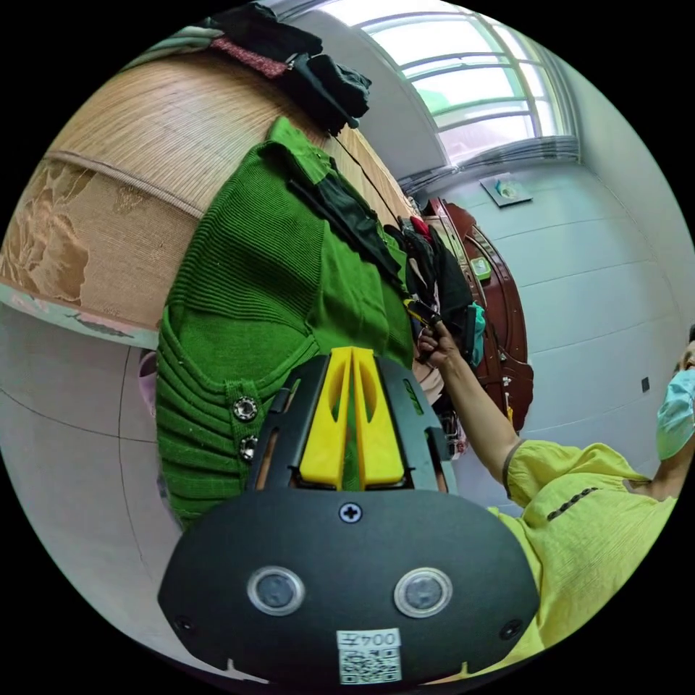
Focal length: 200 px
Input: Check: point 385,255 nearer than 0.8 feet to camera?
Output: No.
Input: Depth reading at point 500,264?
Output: 5.0 feet.
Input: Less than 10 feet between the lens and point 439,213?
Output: Yes.
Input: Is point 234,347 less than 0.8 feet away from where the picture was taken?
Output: Yes.
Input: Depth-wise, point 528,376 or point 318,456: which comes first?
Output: Point 318,456.
